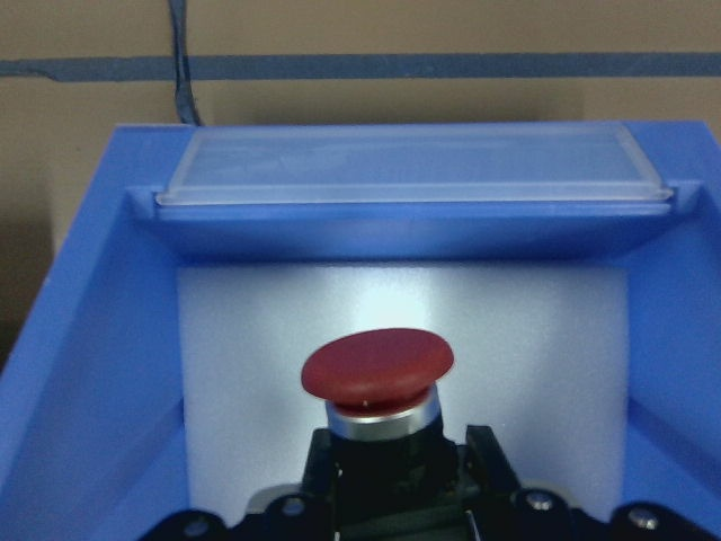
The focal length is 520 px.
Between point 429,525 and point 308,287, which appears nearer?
point 429,525

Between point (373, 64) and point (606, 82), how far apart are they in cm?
9.8

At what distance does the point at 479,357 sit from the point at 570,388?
0.123 ft

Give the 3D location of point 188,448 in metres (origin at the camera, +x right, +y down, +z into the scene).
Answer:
(-0.068, 0.070, 0.205)

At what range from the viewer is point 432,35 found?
21.9cm

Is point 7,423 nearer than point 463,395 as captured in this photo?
Yes

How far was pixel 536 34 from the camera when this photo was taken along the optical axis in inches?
8.58

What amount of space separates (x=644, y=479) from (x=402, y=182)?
0.142 metres

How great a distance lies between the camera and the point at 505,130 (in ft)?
0.580

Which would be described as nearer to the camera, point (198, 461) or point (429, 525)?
point (429, 525)

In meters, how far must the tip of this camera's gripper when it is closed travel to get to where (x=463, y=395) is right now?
0.053

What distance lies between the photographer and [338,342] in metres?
0.153

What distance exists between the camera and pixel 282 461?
207 millimetres

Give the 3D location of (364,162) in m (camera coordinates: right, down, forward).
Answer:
(0.000, -0.035, 0.168)

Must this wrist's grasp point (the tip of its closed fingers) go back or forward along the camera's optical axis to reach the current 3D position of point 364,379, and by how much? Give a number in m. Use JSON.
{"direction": "back", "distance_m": 0.025}

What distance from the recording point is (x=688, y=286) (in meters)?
0.165

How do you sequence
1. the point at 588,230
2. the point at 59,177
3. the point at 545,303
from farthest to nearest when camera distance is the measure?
the point at 59,177 > the point at 545,303 > the point at 588,230

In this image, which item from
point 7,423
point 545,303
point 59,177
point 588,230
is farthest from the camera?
point 59,177

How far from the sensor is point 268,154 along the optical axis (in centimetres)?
17.1

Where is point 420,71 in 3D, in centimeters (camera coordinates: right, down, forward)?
(2.4, -8.4, 22.1)

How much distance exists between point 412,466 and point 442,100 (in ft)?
0.497

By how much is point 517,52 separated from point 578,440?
0.160 metres

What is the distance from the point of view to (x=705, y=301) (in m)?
0.158

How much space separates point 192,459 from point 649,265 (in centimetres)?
18.6

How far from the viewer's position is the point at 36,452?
0.116 m

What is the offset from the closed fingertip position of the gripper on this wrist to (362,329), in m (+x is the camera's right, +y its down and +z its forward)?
(-0.012, -0.035, 0.042)

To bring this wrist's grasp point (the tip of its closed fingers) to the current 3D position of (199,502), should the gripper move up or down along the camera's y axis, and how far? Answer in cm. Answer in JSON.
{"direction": "down", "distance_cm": 3.4}
